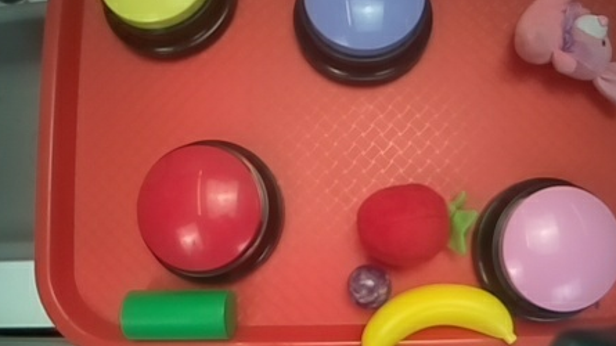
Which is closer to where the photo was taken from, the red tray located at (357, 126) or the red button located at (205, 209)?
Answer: red button
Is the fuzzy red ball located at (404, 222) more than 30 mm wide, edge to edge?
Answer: Yes.
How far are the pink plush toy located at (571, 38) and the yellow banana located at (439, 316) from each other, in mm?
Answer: 184
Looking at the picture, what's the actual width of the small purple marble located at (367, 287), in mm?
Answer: 24
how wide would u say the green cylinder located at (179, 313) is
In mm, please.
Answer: 27
